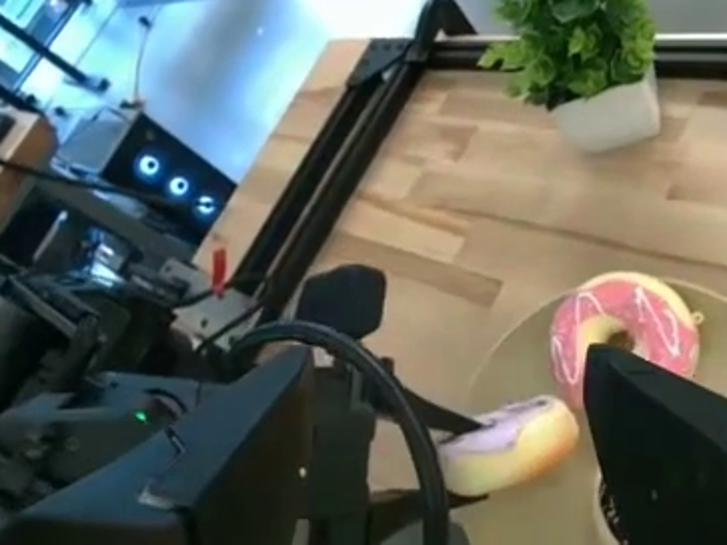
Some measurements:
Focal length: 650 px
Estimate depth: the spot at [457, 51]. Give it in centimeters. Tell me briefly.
60.1 centimeters from the camera.
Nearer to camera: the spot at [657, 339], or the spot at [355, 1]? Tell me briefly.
Should be the spot at [657, 339].
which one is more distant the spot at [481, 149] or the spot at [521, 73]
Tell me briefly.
The spot at [481, 149], it's more distant.
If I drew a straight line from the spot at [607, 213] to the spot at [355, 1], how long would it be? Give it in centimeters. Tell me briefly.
Approximately 231.3 centimeters.
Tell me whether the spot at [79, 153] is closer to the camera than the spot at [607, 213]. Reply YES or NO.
NO
